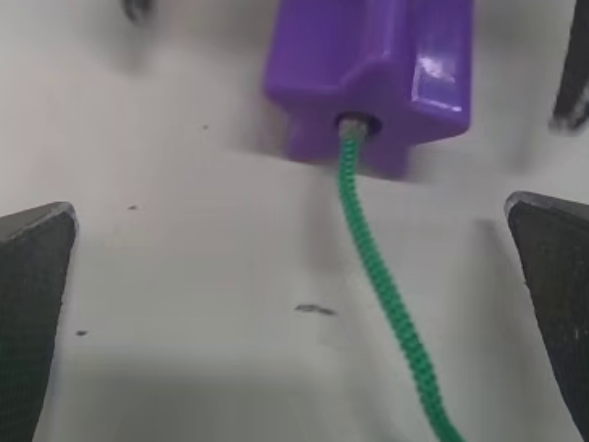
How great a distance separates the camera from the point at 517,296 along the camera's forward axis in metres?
0.110

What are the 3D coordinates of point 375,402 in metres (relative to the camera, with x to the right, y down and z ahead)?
(0.012, 0.027, 0.100)

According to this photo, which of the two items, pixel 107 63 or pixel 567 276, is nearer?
pixel 567 276

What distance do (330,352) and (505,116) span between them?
2.29 inches

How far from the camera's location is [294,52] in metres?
0.101

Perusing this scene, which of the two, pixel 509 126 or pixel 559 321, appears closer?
pixel 559 321

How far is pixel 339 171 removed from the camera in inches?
4.27

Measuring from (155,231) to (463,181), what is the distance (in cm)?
5.6

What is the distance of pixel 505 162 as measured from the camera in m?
0.121

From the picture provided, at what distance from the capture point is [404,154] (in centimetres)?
11.0

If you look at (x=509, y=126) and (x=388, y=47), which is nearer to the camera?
(x=388, y=47)

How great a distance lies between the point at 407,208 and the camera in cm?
11.5

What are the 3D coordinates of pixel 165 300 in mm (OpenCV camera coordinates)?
(-21, 13, 103)

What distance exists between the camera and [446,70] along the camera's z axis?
0.333 feet

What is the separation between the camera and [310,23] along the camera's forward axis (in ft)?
0.338

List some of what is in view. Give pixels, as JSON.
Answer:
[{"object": "green lace", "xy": [391, 308]}]

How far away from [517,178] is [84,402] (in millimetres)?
84

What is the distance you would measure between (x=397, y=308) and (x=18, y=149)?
0.235 ft
